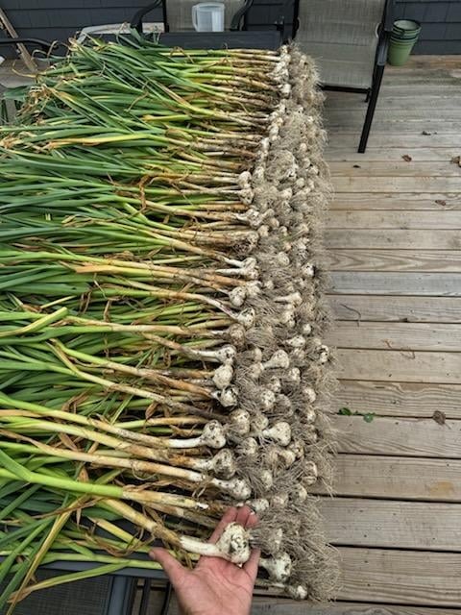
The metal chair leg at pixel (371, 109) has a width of 3 cm.
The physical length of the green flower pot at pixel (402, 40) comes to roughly 31 cm.
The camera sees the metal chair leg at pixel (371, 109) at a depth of 400 cm.
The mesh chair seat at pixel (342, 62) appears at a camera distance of 416 cm.
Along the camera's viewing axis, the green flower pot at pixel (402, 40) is 484 cm out.
